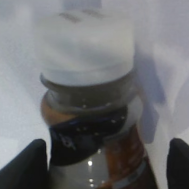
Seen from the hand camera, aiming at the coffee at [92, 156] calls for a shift up.
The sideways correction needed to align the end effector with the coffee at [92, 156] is 5 mm to the left.
